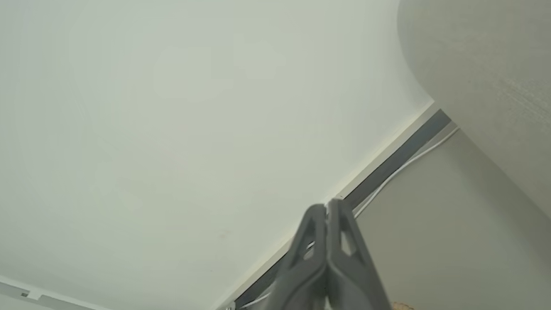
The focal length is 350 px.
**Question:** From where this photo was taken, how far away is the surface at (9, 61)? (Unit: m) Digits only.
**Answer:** 0.615

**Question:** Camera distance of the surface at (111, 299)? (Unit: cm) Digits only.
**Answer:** 95.4

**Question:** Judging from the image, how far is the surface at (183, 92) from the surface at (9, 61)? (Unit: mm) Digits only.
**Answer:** 265

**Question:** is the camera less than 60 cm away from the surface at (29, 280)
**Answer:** No

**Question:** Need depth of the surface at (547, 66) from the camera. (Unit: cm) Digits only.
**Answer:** 19.7

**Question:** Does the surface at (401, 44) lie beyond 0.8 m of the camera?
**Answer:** No

